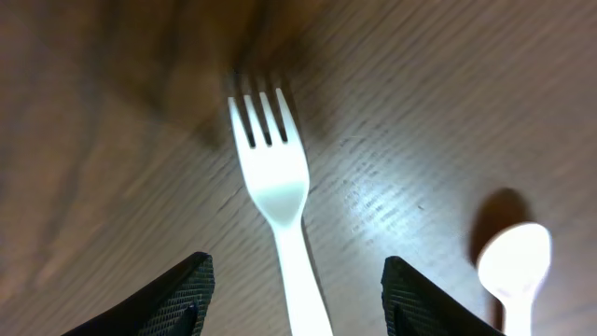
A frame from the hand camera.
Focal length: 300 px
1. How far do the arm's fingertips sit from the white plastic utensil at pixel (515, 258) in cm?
11.5 centimeters.
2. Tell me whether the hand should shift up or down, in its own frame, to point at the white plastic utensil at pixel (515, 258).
Down.
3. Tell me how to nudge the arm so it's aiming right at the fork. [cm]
Left by 0.8 centimeters; up by 2.1 centimeters.
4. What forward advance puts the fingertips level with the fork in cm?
3.5 centimeters.
